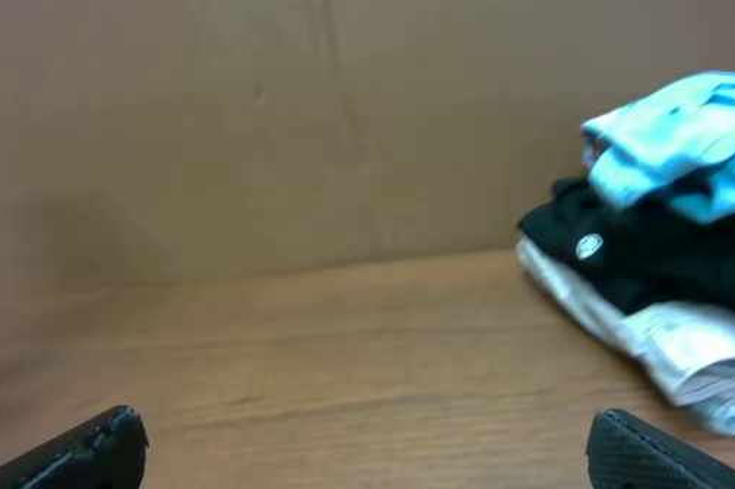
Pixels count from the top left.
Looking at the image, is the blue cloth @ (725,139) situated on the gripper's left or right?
right
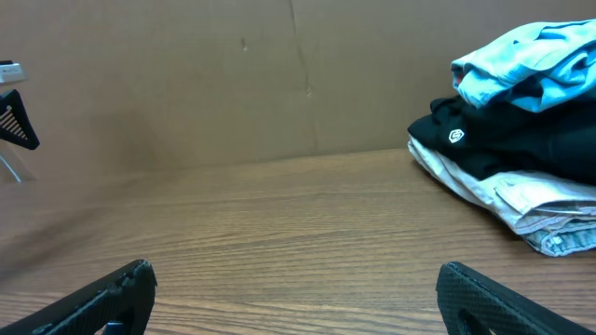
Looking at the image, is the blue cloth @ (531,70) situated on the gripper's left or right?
right
